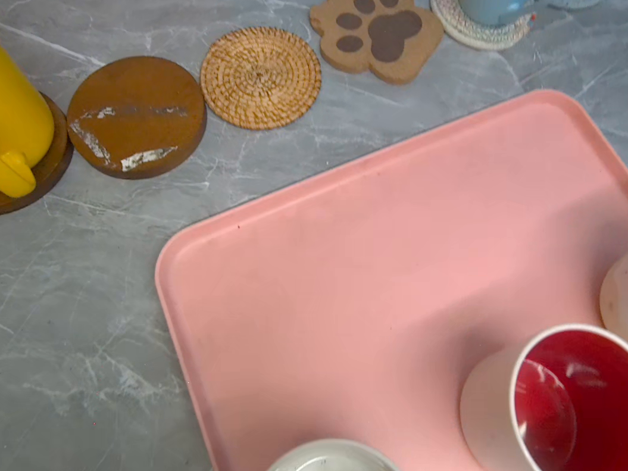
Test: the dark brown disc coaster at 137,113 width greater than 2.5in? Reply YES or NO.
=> YES
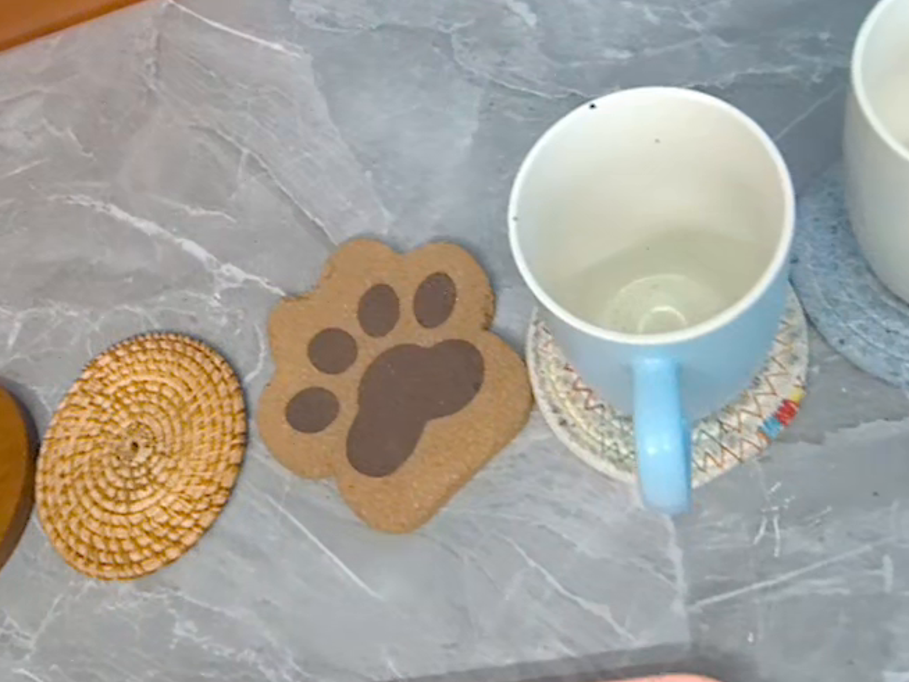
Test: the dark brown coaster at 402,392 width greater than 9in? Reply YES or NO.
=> NO
